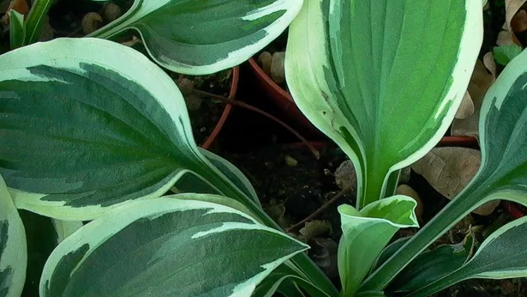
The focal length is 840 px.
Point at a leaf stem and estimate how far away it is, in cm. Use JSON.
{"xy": [428, 234], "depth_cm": 35.2}
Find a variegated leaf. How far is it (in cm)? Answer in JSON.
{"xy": [154, 275], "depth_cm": 30.5}
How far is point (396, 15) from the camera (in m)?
0.324
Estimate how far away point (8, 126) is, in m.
0.321
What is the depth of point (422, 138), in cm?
32.8
